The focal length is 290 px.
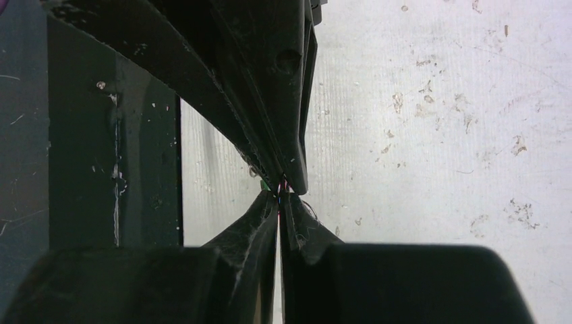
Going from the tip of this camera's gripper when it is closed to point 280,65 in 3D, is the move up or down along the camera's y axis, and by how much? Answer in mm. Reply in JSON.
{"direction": "up", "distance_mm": 47}

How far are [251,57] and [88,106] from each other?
29.2cm

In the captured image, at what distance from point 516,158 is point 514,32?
13.4cm

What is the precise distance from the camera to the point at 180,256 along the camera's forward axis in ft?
0.114

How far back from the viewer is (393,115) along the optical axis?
30.2 centimetres

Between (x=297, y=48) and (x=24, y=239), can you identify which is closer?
(x=297, y=48)

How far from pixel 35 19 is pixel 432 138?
1.426 ft

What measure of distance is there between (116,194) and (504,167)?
1.315 feet

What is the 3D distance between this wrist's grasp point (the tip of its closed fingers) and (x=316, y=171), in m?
0.155

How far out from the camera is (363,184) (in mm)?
299

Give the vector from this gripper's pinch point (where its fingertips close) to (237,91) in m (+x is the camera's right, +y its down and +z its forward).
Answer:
(-0.013, -0.042, -0.050)

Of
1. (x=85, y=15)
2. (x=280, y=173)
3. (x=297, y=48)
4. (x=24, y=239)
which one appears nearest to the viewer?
(x=85, y=15)

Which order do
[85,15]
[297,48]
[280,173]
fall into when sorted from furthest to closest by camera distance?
1. [280,173]
2. [297,48]
3. [85,15]

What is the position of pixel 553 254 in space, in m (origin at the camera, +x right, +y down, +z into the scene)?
(0.276, 0.095, 0.296)

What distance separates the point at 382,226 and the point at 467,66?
19.0cm

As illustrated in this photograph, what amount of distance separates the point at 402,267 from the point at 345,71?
0.296 m

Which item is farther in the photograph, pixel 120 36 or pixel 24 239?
pixel 24 239

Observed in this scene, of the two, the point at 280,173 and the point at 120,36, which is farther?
the point at 280,173

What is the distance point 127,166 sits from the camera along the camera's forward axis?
11.78 inches

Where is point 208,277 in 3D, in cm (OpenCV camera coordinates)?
(-1.1, 1.7, 4.2)

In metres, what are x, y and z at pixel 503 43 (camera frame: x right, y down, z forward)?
(0.232, -0.125, 0.306)

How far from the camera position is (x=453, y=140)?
301mm

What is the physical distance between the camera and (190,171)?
301mm

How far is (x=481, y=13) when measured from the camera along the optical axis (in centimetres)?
30.7

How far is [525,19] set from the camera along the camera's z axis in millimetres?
307

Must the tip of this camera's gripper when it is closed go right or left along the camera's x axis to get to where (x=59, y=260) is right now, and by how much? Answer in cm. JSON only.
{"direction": "left", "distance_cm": 2.3}

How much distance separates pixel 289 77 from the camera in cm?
9.3
